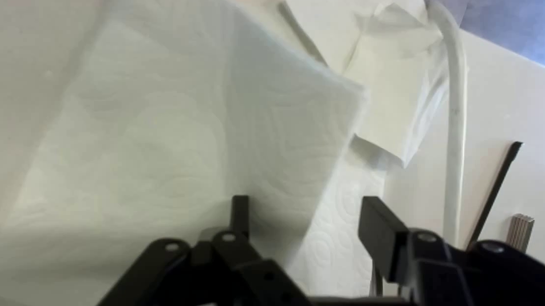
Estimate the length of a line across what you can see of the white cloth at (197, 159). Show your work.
Actual size ~ 21.4 cm
Endpoints: (33, 159), (377, 159)
Size in pixels = 377 - 33 = 344 px
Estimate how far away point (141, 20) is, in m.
0.17
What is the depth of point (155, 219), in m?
0.18
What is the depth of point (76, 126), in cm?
16.9
